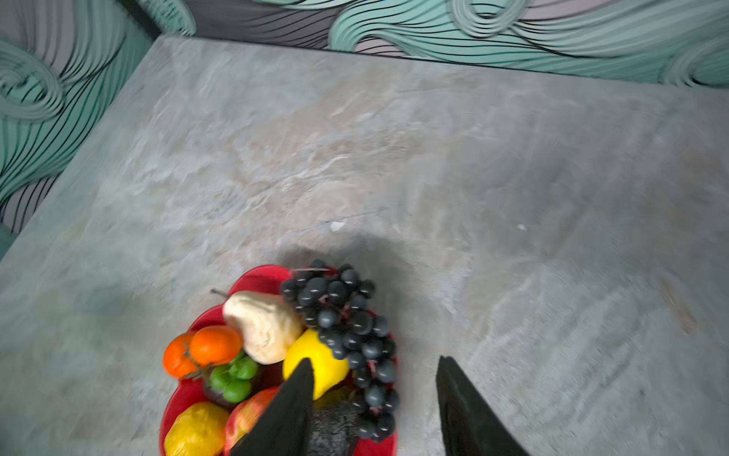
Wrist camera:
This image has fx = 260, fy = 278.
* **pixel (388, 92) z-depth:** 43.7 cm
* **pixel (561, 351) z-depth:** 28.0 cm
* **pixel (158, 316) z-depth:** 36.2 cm
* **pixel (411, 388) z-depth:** 28.9 cm
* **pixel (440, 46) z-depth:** 44.7 cm
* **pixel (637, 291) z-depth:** 28.9 cm
